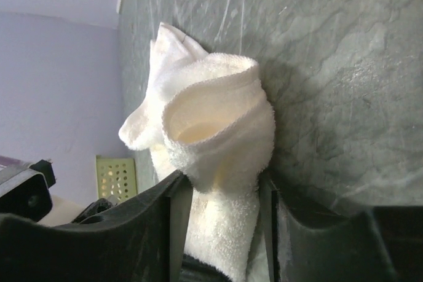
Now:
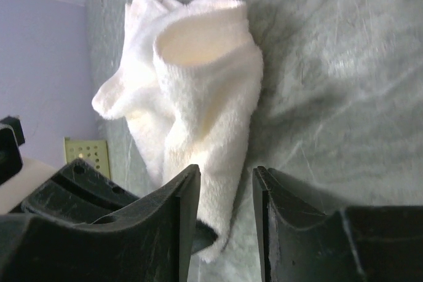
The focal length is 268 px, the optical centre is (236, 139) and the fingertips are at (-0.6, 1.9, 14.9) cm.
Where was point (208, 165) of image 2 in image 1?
[218, 221]
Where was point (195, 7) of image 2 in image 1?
[210, 63]
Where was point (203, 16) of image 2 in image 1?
[211, 83]
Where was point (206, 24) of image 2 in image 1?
[214, 89]
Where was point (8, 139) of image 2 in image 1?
[39, 184]
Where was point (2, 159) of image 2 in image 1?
[34, 202]
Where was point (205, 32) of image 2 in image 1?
[213, 96]
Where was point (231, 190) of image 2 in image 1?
[244, 244]
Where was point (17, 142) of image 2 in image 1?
[47, 185]
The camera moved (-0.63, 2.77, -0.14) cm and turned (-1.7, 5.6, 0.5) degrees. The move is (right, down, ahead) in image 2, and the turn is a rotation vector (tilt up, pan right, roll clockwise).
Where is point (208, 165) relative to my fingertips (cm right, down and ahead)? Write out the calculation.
In image 1: (218, 221)
Lens distortion: small
Without the rotation = (218, 221) rotated by (1.7, -5.6, -0.5) degrees = (192, 214)
Shift in y = 214 - 165 = 49 px
Pixels from centre = 214 - 139 = 75 px
Depth = (focal length · move down - pixels from centre · move ahead) / shift = (268 · 2.77 - 75 · (-0.14)) / 49 = (742.36 - (-10.5)) / 49 = 752.86 / 49 = 15.4 cm
Right of the camera = (x - centre x) · depth / focal length = (208 - 236) · 15.4 / 268 = -1.6 cm
Down from the camera = (y - centre y) · depth / focal length = (165 - 139) · 15.4 / 268 = 1.5 cm
Offset = (right, down, depth) - fingertips = (-1.6, 1.5, 15.4) - (-0.6, 1.9, 14.9) = (-1.0, -0.4, 0.5) cm
Between the fingers? maybe
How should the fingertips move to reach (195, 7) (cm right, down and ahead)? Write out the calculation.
In image 1: (210, 63)
Lens distortion: small
Without the rotation = (210, 63) rotated by (1.7, -5.6, -0.5) degrees = (182, 53)
Shift in y = 53 - 7 = 46 px
Pixels from centre = 53 - 139 = -86 px
Depth = (focal length · move down - pixels from centre · move ahead) / shift = (268 · 2.77 - (-86) · (-0.14)) / 46 = (742.36 - 12.04) / 46 = 730.32 / 46 = 15.9 cm
Right of the camera = (x - centre x) · depth / focal length = (195 - 236) · 15.9 / 268 = -2.4 cm
Down from the camera = (y - centre y) · depth / focal length = (7 - 139) · 15.9 / 268 = -7.8 cm
Offset = (right, down, depth) - fingertips = (-2.4, -7.8, 15.9) - (-0.6, 1.9, 14.9) = (-1.8, -9.7, 1.0) cm
Between the fingers? no
